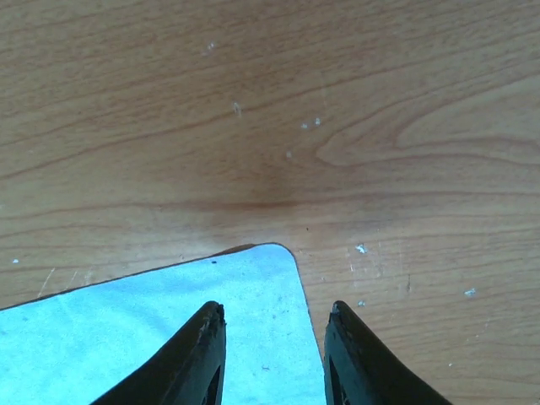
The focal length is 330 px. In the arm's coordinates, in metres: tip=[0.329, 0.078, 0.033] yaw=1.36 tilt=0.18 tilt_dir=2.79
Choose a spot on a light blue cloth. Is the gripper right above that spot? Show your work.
Light blue cloth: pixel (72, 343)
Where the gripper would land: (273, 270)
Gap right in the image: about -0.078 m
Gap up in the image: about -0.030 m
Image right, in the arm's axes = (cos(yaw), sin(yaw)) = (cos(1.36), sin(1.36)) = (0.209, 0.978)
Image up, in the arm's axes = (-sin(yaw), cos(yaw)) = (-0.978, 0.209)
Move = gap right * image right + gap up * image up = -0.078 * (0.209, 0.978) + (-0.030) * (-0.978, 0.209) = (0.013, -0.083) m
Target = tip + move = (0.329, 0.078) + (0.013, -0.083) = (0.342, -0.005) m
Length of the move = sqrt(0.013^2 + (-0.083)^2) = 0.084 m
Lined up (within 0.02 m)? 0.084 >= 0.02, so no
